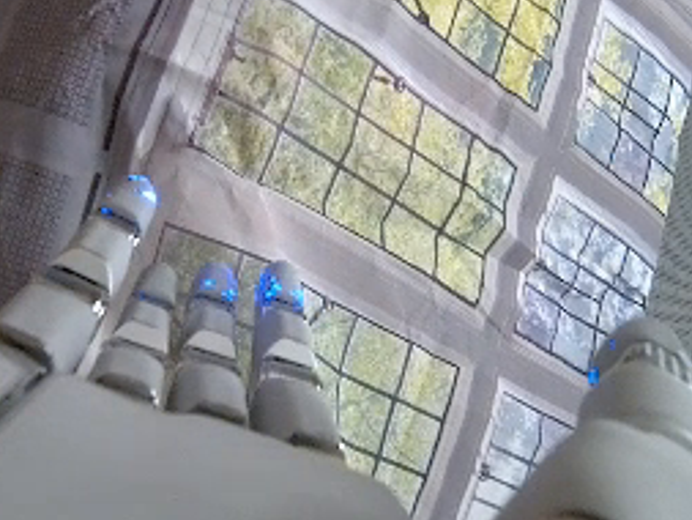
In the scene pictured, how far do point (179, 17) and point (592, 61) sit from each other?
507 mm

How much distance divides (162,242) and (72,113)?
4.88 inches

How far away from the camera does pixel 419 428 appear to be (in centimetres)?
62.1

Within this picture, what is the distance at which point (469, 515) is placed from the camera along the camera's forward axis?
0.65 metres

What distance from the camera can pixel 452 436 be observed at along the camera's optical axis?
643 mm

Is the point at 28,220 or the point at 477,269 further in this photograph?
the point at 477,269

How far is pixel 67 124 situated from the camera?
0.48 meters

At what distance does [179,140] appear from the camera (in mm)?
507

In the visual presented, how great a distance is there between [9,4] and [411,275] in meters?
0.43

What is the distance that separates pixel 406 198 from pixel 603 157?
299 millimetres

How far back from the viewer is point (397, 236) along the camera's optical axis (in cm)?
61.1

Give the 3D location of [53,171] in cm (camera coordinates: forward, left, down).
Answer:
(48.1, 24.5, -6.8)

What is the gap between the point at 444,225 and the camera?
2.125 feet

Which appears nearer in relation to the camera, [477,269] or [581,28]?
[477,269]

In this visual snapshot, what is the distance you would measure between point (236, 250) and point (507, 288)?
332 mm

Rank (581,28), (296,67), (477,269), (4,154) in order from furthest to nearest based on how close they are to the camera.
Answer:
1. (581,28)
2. (477,269)
3. (296,67)
4. (4,154)

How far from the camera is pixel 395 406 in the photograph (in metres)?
0.60

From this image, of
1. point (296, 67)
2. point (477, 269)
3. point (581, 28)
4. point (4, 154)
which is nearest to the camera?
point (4, 154)

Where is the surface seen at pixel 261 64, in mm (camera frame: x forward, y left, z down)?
(541, 79, -161)

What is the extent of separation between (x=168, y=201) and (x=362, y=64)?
230 millimetres

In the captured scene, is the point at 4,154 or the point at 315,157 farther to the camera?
the point at 315,157

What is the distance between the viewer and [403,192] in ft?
2.02

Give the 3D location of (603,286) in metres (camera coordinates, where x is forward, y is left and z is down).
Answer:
(0.782, -0.306, 0.030)
